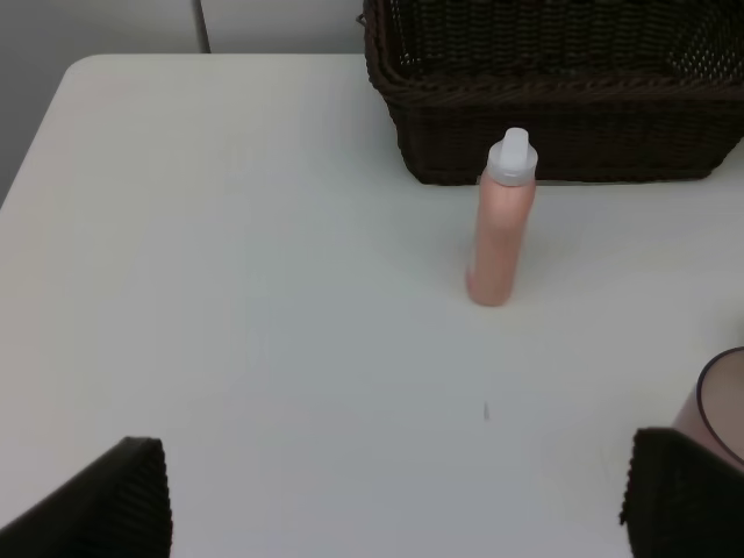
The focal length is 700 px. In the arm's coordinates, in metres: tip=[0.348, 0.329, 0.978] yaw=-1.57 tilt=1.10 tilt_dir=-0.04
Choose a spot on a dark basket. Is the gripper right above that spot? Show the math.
Dark basket: at (546, 94)
Going straight down, the gripper lands: below the image
Error right in the image ≈ 0.122 m
Error up in the image ≈ 0.331 m
Image right, in the arm's axes = (cos(yaw), sin(yaw)) = (cos(-1.57), sin(-1.57)) = (0.001, -1.000)
Image up, in the arm's axes = (-sin(yaw), cos(yaw)) = (1.000, 0.001)
Move = error right · image right + error up · image up = 0.122 · (0.001, -1.000) + 0.331 · (1.000, 0.001) = (0.331, -0.122) m
Target = tip + move = (0.348, 0.329) + (0.331, -0.122) = (0.679, 0.207) m
Distance to move = √(0.331² + (-0.122)²) = 0.353 m
Lined up (within 0.02 m)? 0.353 ≥ 0.02, so no
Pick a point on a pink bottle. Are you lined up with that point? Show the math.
Pink bottle: at (502, 222)
Going straight down, the gripper lands: below the image
Error right in the image ≈ 0.085 m
Error up in the image ≈ 0.231 m
Image right, in the arm's axes = (cos(yaw), sin(yaw)) = (cos(-1.57), sin(-1.57)) = (0.001, -1.000)
Image up, in the arm's axes = (-sin(yaw), cos(yaw)) = (1.000, 0.001)
Move = error right · image right + error up · image up = 0.085 · (0.001, -1.000) + 0.231 · (1.000, 0.001) = (0.231, -0.085) m
Target = tip + move = (0.348, 0.329) + (0.231, -0.085) = (0.579, 0.244) m
Distance to move = √(0.231² + (-0.085)²) = 0.246 m
Lined up (within 0.02 m)? 0.246 ≥ 0.02, so no
